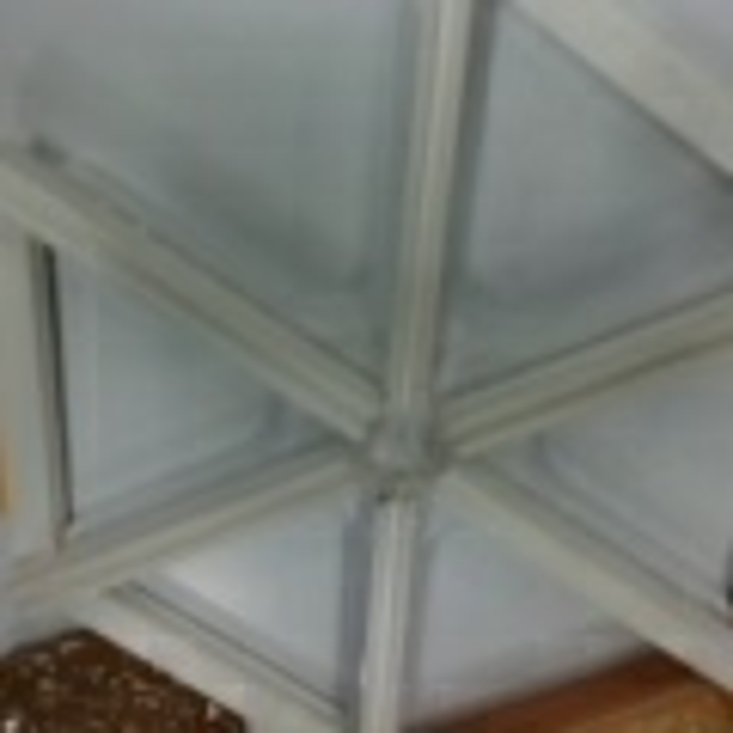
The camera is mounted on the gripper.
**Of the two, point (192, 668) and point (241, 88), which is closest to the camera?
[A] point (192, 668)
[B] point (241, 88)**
[B]

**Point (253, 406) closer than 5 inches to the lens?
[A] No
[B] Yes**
[A]

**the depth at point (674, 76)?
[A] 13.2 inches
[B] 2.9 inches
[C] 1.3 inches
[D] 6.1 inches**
[D]

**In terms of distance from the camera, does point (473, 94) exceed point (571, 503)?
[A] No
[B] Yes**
[A]

